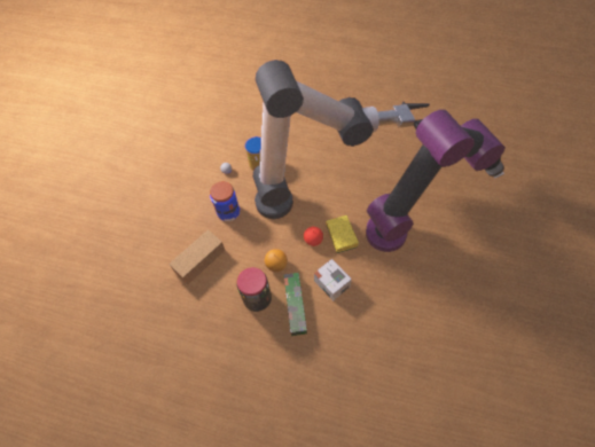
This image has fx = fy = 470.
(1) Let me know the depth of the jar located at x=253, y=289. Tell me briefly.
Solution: Estimated at 1.26 m.
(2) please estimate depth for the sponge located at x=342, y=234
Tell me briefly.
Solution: Roughly 1.45 m from the viewpoint.
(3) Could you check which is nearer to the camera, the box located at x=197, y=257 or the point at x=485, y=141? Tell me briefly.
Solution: Should be the point at x=485, y=141.
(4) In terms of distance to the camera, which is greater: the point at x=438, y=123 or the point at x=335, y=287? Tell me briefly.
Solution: My answer is the point at x=335, y=287.
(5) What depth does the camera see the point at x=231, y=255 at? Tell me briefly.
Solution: Estimated at 1.47 m.
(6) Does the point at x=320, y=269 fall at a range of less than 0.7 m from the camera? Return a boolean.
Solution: False
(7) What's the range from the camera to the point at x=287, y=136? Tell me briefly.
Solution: It's about 1.26 m away.
